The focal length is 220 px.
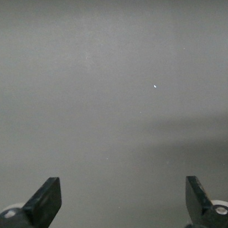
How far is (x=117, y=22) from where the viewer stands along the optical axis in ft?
1.658

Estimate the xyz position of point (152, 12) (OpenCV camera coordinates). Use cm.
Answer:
(9.0, -23.9, 49.1)

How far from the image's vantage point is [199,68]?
501mm

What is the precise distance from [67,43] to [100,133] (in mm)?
235

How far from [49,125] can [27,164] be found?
126 mm

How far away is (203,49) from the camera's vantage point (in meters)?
0.491

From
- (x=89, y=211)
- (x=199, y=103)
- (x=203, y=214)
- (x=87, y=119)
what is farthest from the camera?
(x=89, y=211)

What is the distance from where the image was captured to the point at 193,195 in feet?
0.405

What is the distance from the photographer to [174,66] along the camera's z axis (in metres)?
0.507

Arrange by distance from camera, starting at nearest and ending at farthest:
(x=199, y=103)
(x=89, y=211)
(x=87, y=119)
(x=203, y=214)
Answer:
1. (x=203, y=214)
2. (x=199, y=103)
3. (x=87, y=119)
4. (x=89, y=211)

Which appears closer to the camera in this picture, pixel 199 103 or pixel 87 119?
pixel 199 103

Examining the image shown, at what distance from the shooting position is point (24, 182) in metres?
0.610

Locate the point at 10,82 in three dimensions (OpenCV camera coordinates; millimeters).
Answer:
(-258, -80, 563)

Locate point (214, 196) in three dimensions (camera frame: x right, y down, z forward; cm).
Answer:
(27.2, 22.4, 55.5)

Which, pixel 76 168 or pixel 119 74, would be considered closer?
pixel 119 74

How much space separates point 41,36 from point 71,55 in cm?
8.5

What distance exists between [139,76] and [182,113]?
5.66 inches

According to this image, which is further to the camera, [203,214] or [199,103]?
[199,103]

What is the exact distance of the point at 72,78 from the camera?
542 millimetres

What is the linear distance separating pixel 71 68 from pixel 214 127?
0.388 meters

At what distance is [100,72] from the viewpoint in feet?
1.743

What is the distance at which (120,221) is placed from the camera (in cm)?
59.9

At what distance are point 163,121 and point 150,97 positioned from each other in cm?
7.1
